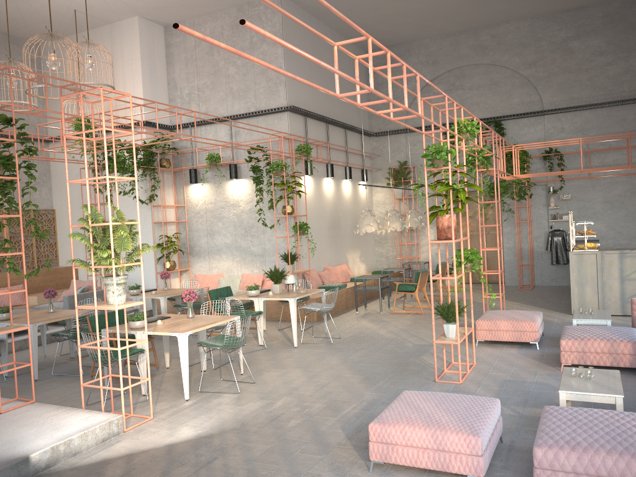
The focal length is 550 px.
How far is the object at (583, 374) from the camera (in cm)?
527.6
